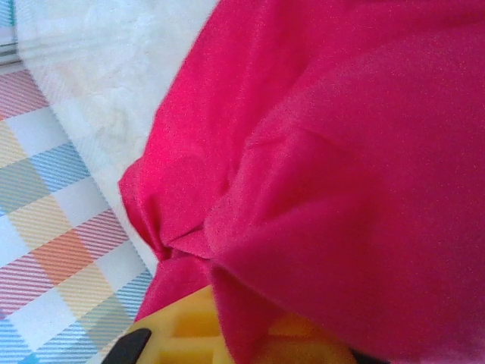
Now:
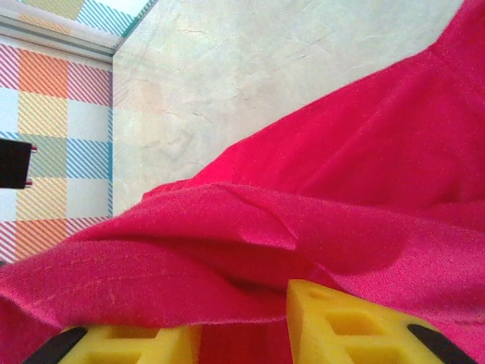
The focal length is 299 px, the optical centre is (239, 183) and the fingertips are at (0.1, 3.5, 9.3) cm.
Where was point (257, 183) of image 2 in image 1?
[197, 143]
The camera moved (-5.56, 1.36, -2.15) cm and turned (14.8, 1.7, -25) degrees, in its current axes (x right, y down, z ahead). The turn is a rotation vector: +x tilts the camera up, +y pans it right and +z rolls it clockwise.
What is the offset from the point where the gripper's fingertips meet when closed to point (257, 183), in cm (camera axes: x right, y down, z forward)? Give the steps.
Match in image 1: (197, 143)
Lens distortion: small
Without the rotation = (197, 143) rotated by (-14.8, -1.7, 25) degrees = (193, 202)
Parallax in x = 193 − 257 = -64 px
Pixels from centre = 193 − 239 = -46 px
Depth = (focal length × move right − pixels from centre × move ahead) / parallax = (299 × (-5.56) − (-46) × (-2.15)) / (-64) = (-1662.44 − 98.9) / (-64) = -1761.34 / (-64) = 27.5 cm
Right of the camera = (x − centre x) × depth / focal length = (257 − 239) × 27.5 / 299 = 1.7 cm
Down from the camera = (y − centre y) × depth / focal length = (183 − 183) × 27.5 / 299 = 0.0 cm
From the fingertips = (right, down, depth) − fingertips = (1.7, 0.0, 27.5) − (0.1, 3.5, 9.3) = (1.6, -3.5, 18.2) cm
Is that point where the fingertips would close? no
